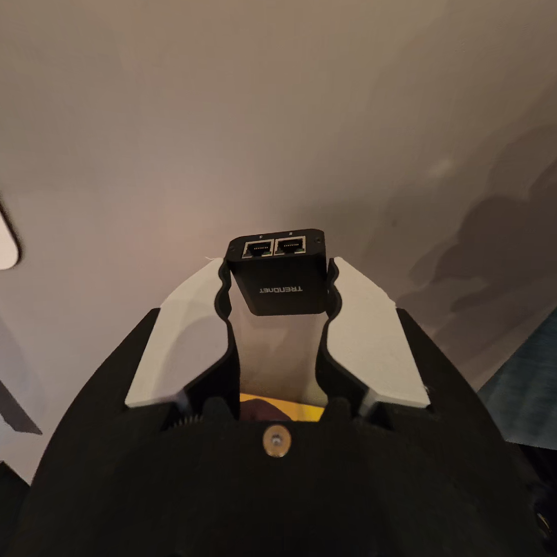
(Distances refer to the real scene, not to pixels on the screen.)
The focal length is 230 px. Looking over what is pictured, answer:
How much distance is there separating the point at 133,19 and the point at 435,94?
16.8cm

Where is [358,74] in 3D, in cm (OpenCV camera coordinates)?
(4.4, -11.2, 12.8)

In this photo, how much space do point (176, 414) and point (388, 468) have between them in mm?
50

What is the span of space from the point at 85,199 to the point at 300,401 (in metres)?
0.290

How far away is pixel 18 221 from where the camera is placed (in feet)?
0.626

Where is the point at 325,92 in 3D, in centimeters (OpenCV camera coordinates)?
(2.7, -10.6, 13.4)

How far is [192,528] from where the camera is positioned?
1.52 inches

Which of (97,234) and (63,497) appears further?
(97,234)

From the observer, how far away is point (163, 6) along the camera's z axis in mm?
121

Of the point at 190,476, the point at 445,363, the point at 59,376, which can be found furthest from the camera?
the point at 59,376

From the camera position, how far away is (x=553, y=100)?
0.127 m

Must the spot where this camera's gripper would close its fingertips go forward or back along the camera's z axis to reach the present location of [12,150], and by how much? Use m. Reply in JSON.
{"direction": "forward", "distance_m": 0.021}

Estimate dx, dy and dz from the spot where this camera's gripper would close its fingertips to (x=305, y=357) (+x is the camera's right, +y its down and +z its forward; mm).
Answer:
(28, 93, 100)

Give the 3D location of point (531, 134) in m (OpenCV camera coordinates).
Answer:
(0.146, -0.083, 0.135)

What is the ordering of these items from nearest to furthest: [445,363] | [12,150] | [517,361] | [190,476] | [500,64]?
[190,476]
[445,363]
[500,64]
[12,150]
[517,361]

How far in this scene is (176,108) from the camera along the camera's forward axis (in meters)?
0.143

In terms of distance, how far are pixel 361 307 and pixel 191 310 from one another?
0.065 m

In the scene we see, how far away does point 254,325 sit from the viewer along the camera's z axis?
0.745ft

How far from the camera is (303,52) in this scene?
126 millimetres

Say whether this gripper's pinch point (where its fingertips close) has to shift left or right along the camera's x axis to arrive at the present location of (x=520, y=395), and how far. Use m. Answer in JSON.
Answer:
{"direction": "right", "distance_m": 0.262}

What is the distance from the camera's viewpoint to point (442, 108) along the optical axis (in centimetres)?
13.3

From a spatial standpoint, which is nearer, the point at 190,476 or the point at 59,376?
the point at 190,476

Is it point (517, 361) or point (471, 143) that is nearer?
point (471, 143)

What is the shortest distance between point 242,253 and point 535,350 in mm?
307

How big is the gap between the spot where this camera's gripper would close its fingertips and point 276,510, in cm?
11.4

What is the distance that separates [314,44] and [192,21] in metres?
0.065

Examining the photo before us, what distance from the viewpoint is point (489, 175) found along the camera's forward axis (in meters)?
0.147
